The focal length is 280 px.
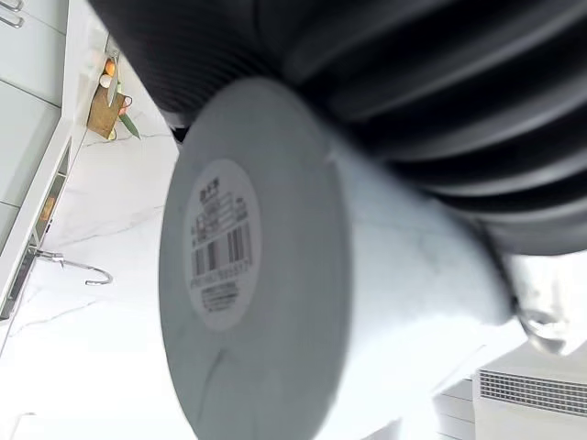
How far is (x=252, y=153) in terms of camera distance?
0.067 m

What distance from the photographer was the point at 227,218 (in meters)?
0.073

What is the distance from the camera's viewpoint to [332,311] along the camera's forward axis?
5.1 centimetres

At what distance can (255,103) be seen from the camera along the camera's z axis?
6.7 cm

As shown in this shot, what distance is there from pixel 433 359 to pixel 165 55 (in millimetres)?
99

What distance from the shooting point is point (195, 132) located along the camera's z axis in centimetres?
8.3

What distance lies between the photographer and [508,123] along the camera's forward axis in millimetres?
52

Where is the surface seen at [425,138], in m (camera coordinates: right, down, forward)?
(0.024, -0.017, 0.054)

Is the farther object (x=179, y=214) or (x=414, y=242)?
(x=179, y=214)

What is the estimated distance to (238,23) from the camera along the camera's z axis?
5.8 centimetres

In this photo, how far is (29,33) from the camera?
70.4 centimetres

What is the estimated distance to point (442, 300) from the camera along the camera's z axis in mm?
60

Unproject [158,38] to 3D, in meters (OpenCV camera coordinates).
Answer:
(-0.034, -0.045, 0.066)

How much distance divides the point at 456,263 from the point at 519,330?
4.4cm

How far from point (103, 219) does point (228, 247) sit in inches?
51.76

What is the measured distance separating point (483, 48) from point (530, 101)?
0.043ft

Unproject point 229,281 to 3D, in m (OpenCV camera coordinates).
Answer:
(-0.018, 0.014, 0.072)

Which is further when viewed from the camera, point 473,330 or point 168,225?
point 168,225

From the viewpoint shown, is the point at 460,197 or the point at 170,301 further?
the point at 170,301

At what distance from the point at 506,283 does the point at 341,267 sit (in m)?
0.053

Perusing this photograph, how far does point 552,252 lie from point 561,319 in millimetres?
21
